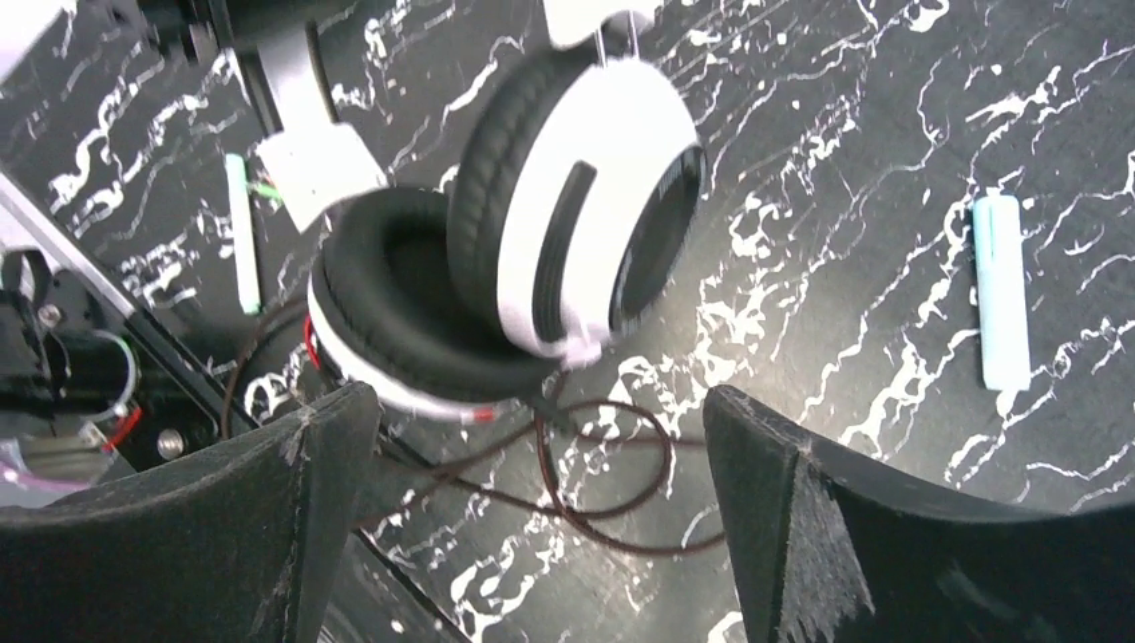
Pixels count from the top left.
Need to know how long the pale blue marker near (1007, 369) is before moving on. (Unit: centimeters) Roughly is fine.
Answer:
12
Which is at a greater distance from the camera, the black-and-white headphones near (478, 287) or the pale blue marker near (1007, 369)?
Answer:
pale blue marker
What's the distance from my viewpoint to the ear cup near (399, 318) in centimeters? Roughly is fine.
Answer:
19
